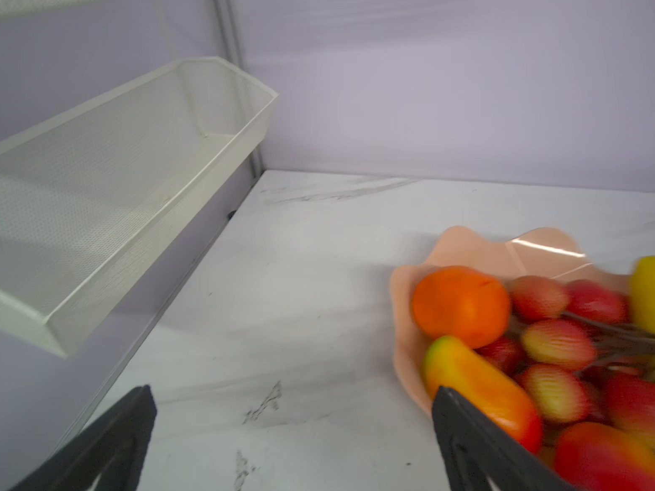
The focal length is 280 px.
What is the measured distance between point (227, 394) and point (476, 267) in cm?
30.0

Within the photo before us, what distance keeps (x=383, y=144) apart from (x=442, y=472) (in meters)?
0.47

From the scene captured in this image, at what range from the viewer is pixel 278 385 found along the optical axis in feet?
0.95

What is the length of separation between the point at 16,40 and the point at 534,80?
1.967 feet

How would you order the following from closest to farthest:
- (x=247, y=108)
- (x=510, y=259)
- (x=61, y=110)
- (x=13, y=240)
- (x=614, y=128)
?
(x=13, y=240) < (x=61, y=110) < (x=510, y=259) < (x=247, y=108) < (x=614, y=128)

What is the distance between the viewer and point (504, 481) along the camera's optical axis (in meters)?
0.07

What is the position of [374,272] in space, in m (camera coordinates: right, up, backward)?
(0.060, -0.034, -0.387)

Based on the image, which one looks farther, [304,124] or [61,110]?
[304,124]

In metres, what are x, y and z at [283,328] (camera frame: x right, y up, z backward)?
(-0.055, -0.092, -0.334)

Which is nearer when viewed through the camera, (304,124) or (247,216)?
(247,216)

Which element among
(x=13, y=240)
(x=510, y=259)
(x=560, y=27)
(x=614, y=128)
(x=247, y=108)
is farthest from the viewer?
(x=614, y=128)

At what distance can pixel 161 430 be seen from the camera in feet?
0.85

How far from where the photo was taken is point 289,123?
1.848 ft

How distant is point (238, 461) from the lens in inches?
9.58

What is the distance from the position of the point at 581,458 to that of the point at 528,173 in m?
0.45

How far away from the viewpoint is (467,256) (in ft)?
1.10

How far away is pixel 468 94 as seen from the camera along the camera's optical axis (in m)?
0.47

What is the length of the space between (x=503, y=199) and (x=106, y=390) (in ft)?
1.97

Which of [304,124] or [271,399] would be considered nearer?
[271,399]

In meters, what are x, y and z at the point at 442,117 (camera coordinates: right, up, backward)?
(0.188, 0.200, -0.494)

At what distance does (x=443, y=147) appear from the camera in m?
0.53

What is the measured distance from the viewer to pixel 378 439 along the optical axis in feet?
0.83

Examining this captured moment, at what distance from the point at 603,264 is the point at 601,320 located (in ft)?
0.58
